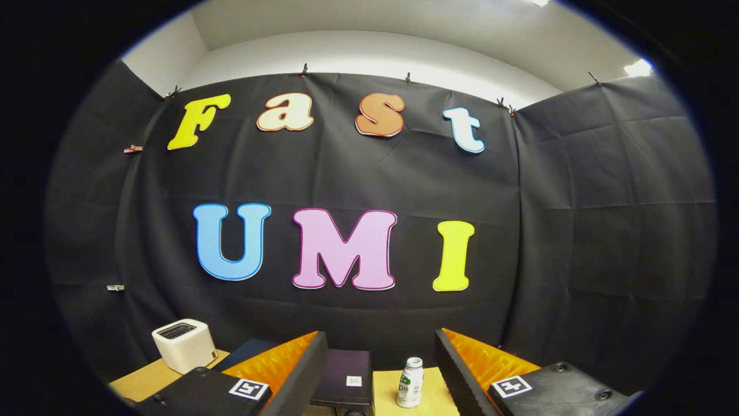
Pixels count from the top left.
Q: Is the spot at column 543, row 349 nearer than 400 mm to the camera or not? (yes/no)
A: No
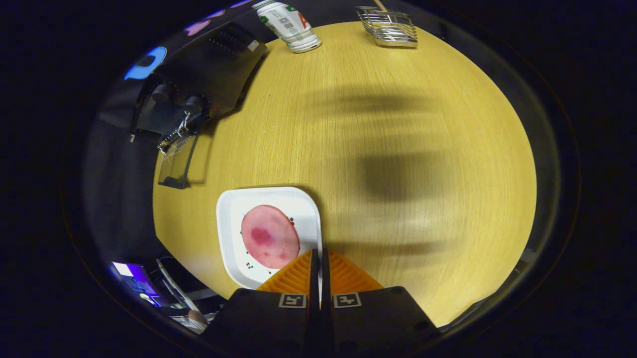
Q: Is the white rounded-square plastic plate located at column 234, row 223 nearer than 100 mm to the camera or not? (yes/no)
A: No
